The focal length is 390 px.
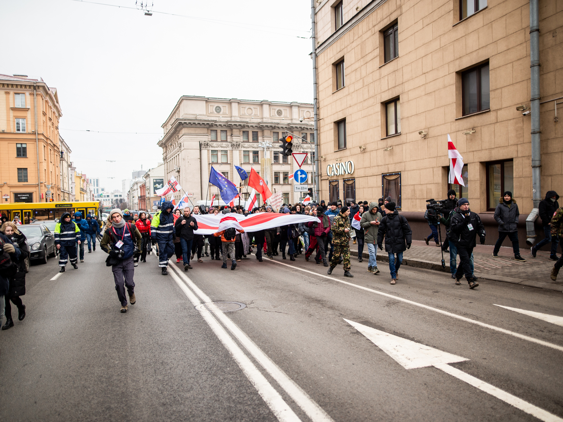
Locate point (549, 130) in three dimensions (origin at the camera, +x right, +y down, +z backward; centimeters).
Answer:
(790, -237, -1169)

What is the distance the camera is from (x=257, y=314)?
637 cm

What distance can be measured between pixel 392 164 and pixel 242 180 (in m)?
8.05

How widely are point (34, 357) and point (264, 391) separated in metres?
3.05

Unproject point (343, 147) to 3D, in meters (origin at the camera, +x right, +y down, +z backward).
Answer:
(3.50, -3.61, -22.19)

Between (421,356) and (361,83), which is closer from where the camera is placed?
(421,356)

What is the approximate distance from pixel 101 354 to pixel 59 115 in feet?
264

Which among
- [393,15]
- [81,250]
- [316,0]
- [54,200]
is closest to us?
[81,250]

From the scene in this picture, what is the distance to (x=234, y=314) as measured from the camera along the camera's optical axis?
20.9 feet

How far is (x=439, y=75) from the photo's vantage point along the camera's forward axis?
15537mm

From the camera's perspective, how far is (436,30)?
51.0ft

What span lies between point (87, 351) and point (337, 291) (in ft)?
16.0

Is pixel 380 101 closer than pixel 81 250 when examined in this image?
No

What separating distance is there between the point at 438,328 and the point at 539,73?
1011 cm

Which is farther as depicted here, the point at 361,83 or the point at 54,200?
the point at 54,200

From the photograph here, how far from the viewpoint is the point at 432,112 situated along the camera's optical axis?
15.9 metres

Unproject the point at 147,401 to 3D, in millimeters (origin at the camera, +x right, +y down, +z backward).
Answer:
(-1241, 1763, -3541)

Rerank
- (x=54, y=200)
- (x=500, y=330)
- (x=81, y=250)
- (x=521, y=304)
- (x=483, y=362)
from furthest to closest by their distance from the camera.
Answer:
1. (x=54, y=200)
2. (x=81, y=250)
3. (x=521, y=304)
4. (x=500, y=330)
5. (x=483, y=362)

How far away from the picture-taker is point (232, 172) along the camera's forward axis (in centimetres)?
6283

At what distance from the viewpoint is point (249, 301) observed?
7.28 metres

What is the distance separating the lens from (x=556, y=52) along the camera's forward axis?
37.3 ft

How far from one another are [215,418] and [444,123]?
14.9 m

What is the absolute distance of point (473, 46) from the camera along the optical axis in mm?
14024
